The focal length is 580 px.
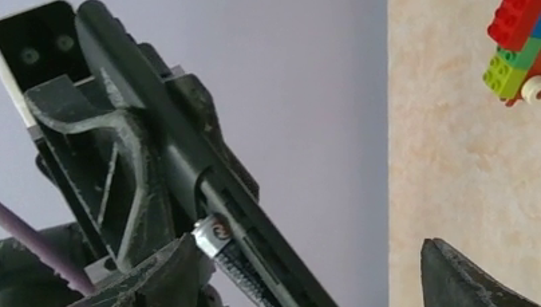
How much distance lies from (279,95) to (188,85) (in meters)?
0.66

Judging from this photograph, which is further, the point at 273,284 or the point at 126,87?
the point at 126,87

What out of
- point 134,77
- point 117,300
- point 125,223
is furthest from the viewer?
point 125,223

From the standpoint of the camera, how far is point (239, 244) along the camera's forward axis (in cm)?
16.0

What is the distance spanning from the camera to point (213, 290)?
393mm

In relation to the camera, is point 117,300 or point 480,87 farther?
point 480,87

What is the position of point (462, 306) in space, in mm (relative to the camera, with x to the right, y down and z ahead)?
(35, 28, 102)

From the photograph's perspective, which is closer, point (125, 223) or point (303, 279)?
point (303, 279)

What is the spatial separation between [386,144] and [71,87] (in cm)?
67.8

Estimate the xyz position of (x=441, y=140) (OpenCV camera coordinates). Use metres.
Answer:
(0.211, -0.016, 0.698)

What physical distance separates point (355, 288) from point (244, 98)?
321 millimetres

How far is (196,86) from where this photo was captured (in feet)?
0.61

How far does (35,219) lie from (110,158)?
0.54m

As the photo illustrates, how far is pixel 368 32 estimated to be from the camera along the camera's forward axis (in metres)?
0.90

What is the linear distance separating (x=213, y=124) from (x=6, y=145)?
61.0 cm

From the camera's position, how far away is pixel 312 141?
2.784 feet

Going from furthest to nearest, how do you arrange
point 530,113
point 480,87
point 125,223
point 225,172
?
point 480,87 > point 530,113 > point 125,223 > point 225,172

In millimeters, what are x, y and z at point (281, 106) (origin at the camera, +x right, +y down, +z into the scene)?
(18, -67, 840)

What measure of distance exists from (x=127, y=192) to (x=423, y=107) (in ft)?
1.89

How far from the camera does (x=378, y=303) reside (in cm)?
85.5

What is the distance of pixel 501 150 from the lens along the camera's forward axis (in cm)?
58.9

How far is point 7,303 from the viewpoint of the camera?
0.31 m

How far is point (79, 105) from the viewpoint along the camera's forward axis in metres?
0.25
